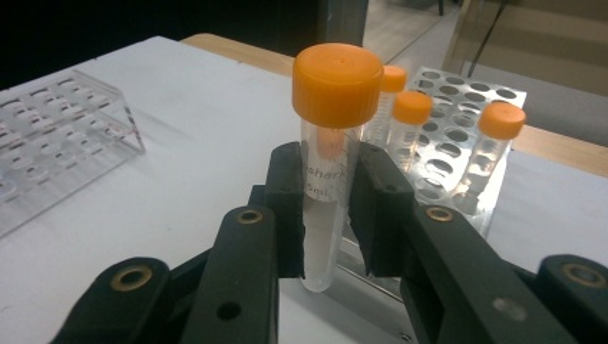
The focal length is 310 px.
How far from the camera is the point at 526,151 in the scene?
1.250 feet

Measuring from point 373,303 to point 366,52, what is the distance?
0.597ft

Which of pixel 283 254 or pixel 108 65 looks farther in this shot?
pixel 108 65

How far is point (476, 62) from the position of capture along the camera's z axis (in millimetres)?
1313

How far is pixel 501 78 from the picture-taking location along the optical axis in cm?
189.6

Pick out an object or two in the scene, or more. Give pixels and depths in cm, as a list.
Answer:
- white rack (459, 121): 25.7 cm

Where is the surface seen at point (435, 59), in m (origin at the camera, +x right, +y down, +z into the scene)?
(0.951, -0.813, 2.244)

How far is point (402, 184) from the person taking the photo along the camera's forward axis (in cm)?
7.8

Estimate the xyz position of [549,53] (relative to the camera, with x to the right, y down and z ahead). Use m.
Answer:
(0.938, -0.450, 1.178)

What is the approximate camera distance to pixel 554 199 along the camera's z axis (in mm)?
296

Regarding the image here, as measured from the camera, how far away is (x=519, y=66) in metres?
1.26

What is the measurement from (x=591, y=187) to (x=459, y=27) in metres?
1.26

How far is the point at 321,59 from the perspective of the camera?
2.43 inches

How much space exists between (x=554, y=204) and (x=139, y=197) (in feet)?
1.27

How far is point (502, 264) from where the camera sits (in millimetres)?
57

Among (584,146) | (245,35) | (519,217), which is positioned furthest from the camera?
(245,35)

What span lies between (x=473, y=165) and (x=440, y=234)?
0.478ft

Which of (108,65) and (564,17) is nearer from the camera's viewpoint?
(108,65)
